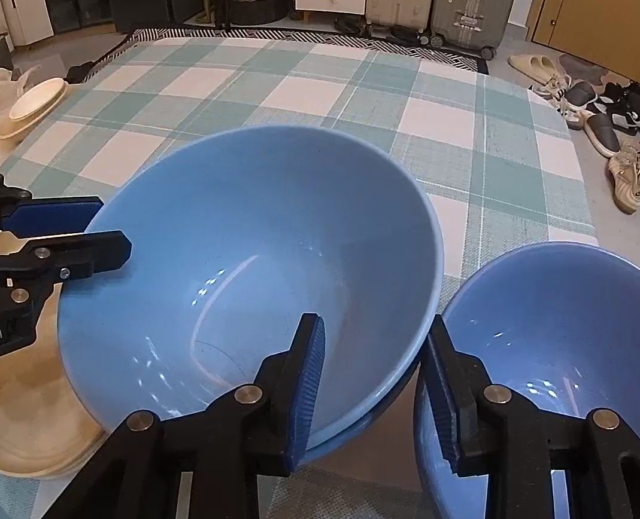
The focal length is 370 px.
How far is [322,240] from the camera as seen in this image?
22.3 centimetres

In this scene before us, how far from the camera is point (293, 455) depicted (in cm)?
7.4

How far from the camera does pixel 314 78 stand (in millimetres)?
446

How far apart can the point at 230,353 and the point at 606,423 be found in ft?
0.623

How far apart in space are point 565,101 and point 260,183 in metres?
1.563

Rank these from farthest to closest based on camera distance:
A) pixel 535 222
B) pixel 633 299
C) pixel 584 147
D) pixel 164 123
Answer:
1. pixel 584 147
2. pixel 164 123
3. pixel 535 222
4. pixel 633 299

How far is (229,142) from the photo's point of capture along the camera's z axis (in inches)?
8.38

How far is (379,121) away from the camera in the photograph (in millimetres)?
381

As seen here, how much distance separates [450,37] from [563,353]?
73.16 inches

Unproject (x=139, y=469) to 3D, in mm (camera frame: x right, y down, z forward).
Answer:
(-39, 44, 61)

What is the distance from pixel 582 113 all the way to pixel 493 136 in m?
1.365

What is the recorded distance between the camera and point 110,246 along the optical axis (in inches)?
6.94

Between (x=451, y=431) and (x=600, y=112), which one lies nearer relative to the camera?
(x=451, y=431)

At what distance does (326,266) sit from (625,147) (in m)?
1.632

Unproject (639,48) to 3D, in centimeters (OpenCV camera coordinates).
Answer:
(228.8, -153.7, 156.0)

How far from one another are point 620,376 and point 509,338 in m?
0.093

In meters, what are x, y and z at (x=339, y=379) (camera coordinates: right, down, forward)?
(0.008, 0.057, 0.168)

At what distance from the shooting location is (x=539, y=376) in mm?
200

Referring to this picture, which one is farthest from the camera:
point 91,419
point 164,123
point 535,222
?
point 164,123

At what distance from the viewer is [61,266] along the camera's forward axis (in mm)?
155

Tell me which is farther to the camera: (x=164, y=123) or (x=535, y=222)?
(x=164, y=123)

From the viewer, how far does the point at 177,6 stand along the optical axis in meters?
1.757

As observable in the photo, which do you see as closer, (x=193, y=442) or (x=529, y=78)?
(x=193, y=442)
